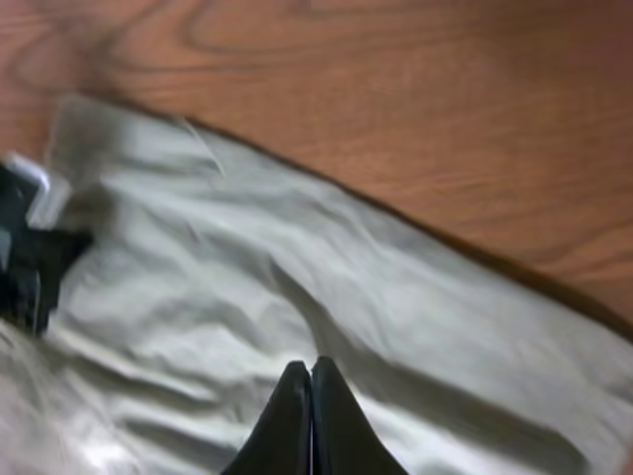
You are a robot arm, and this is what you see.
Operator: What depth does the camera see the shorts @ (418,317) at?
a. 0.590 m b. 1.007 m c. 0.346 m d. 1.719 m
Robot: c
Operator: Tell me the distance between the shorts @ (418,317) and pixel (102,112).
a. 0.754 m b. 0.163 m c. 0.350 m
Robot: c
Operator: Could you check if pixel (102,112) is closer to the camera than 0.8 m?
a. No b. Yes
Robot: b
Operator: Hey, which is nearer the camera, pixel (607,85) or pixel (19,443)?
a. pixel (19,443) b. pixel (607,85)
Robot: b
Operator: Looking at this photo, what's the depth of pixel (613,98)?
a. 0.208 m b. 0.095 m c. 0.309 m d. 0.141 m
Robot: c
